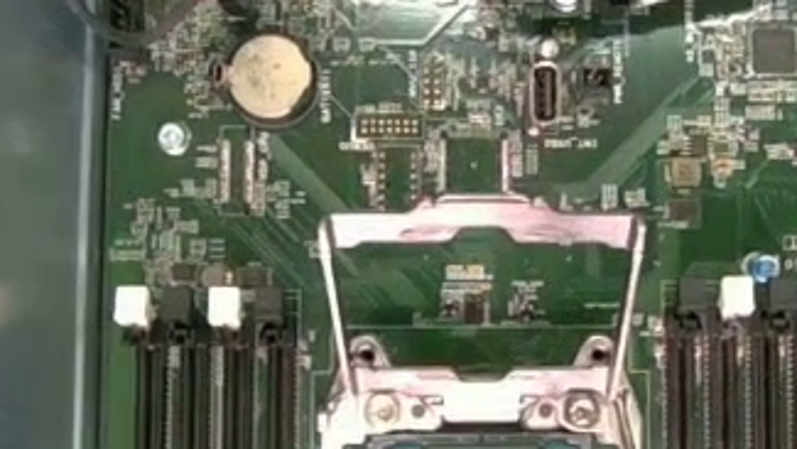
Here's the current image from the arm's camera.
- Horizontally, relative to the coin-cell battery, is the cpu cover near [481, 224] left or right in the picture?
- right
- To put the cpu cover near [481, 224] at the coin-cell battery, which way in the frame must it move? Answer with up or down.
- up
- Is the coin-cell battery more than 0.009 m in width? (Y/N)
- Y
